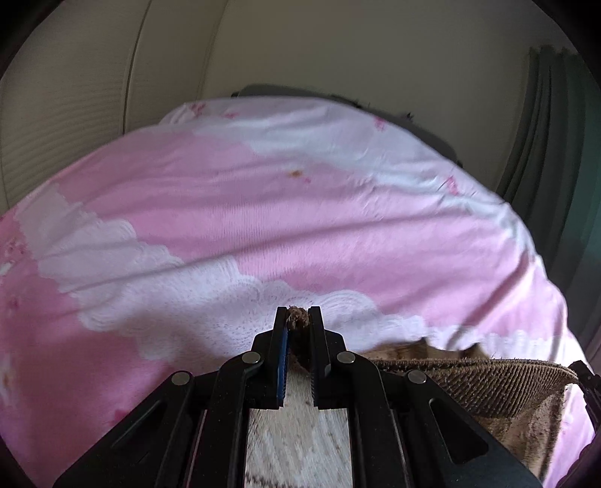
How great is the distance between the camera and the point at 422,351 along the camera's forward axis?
0.176m

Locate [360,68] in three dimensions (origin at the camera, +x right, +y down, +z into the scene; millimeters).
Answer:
(508, -1514, 1389)

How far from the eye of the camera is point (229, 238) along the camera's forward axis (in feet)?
0.852

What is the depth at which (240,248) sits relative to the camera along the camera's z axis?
252 millimetres

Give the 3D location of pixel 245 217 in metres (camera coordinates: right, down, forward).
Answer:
(-0.067, -0.047, 0.289)

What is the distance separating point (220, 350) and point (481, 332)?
0.306 m

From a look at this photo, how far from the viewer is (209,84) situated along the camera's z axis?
1567mm

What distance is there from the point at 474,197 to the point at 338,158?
0.381 metres

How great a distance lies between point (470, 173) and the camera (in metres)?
1.661

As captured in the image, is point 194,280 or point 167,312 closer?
point 167,312

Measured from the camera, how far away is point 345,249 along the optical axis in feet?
0.898

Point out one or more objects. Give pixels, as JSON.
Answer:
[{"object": "small brown patterned cloth", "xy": [484, 386]}]

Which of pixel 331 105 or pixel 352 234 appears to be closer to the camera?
pixel 352 234

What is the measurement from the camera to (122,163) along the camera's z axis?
1.111ft

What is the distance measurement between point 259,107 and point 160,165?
1.132 ft

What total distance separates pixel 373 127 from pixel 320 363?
61.8cm

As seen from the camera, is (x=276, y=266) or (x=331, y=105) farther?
(x=331, y=105)

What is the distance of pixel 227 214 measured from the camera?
28.7cm
